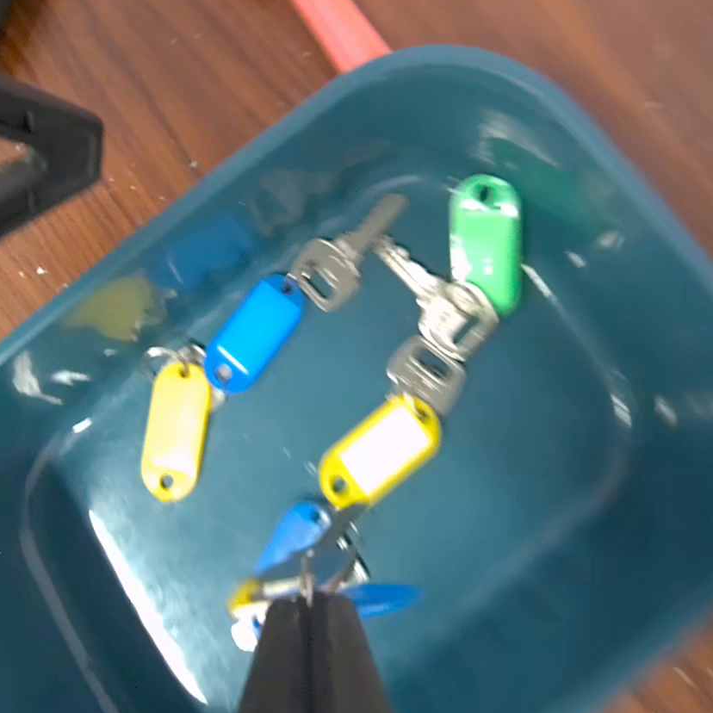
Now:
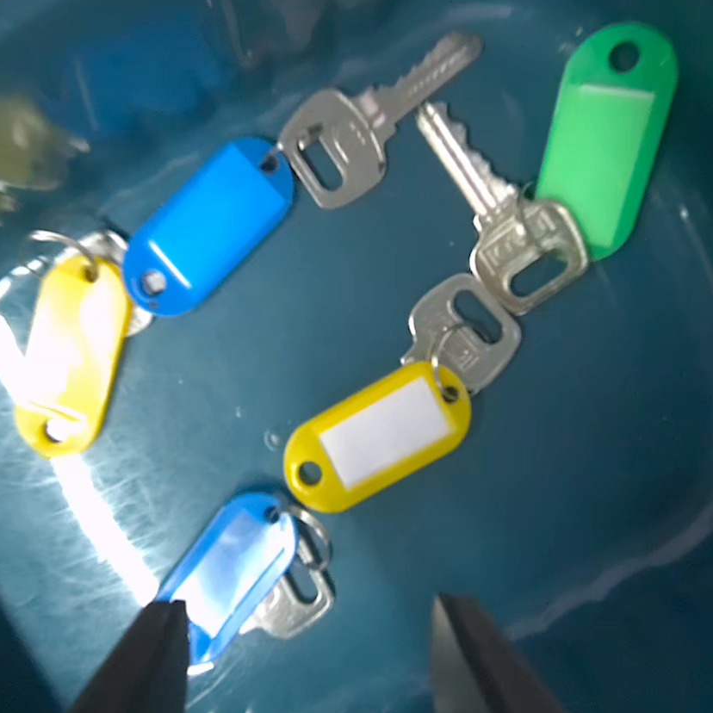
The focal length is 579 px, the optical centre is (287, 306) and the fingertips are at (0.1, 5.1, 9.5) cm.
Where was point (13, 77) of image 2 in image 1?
[142, 265]
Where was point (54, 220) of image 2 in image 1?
[160, 341]
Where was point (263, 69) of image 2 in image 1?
[276, 234]
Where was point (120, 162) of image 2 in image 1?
[197, 301]
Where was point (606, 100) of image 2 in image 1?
[482, 219]
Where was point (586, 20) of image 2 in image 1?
[459, 174]
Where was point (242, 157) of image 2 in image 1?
[270, 287]
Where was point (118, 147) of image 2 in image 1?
[195, 293]
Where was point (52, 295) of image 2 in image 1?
[161, 391]
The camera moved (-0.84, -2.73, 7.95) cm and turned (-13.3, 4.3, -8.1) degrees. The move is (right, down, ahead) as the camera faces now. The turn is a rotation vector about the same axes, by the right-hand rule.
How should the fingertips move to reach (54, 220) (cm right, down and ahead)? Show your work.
Match in image 1: (160, 341)
Lens distortion: small
With the camera's turn undone = (160, 341) rotated by (13.3, -4.3, 8.1) degrees = (117, 183)
Disparity in x = 117 - 54 = 63 px
Pixels from centre = 117 - 287 = -170 px
Depth = (focal length * move right - pixels from centre * move ahead) / disparity = (579 * (-0.84) - (-170) * 7.95) / 63 = (-486.36 - (-1351.5)) / 63 = 865.14 / 63 = 13.7 cm
Right of the camera = (x - centre x) * depth / focal length = (54 - 287) * 13.7 / 579 = -5.5 cm
Down from the camera = (y - centre y) * depth / focal length = (220 - 306) * 13.7 / 579 = -2.0 cm
Offset = (right, down, depth) - fingertips = (-5.5, -2.0, 13.7) - (0.1, 5.1, 9.5) = (-5.6, -7.1, 4.2) cm
If I closed now, would that point be between the fingertips? no
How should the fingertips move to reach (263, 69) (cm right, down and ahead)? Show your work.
Match in image 1: (276, 234)
Lens distortion: small, but non-square pixels can throw off triangulation
Depth by eye ~ 13.3 cm
Right of the camera ~ -0.5 cm
Down from the camera ~ -5.1 cm
Offset = (right, down, depth) - fingertips = (-0.5, -5.1, 13.3) - (0.1, 5.1, 9.5) = (-0.6, -10.2, 3.8) cm
If I closed now, would that point be between the fingertips? no
